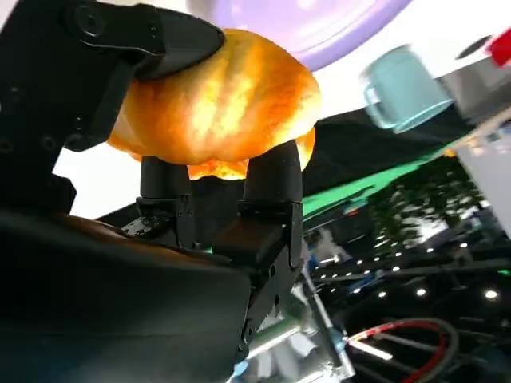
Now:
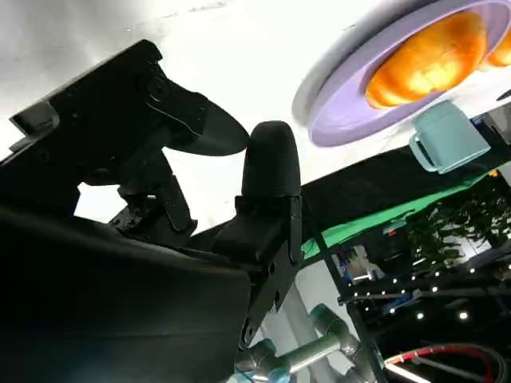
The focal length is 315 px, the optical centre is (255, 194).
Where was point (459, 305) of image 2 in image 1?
[417, 282]
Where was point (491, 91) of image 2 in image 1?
[451, 42]
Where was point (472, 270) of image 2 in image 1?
[429, 250]
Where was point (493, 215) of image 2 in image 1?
[448, 196]
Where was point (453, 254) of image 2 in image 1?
[412, 235]
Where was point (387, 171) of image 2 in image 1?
[345, 144]
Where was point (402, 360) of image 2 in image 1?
[365, 336]
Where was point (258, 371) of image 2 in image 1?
hidden
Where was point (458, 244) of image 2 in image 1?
[417, 225]
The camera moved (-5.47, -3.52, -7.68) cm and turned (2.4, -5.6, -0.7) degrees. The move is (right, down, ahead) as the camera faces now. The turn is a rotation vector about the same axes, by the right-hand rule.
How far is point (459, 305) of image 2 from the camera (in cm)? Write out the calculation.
In image 1: (417, 282)
Lens distortion: small
Corrected for the turn = (417, 282) rotated by (-2.4, 5.6, 0.7) degrees = (459, 304)
Parallax in y = 304 − 305 = -1 px, too small to triangulate
Depth ≈ 424.7 cm
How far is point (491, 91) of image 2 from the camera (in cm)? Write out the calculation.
In image 1: (451, 42)
Lens distortion: small
Corrected for the turn = (451, 42) rotated by (-2.4, 5.6, 0.7) degrees = (494, 51)
Parallax in y = 51 − 91 = -40 px
Pixels from centre = 51 − 194 = -143 px
Depth = (focal length × move down − pixels from centre × move ahead) / parallax = (315 × (-3.52) − (-143) × (-7.68)) / (-40) = (-1108.8 − 1098.24) / (-40) = -2207.04 / (-40) = 55.2 cm
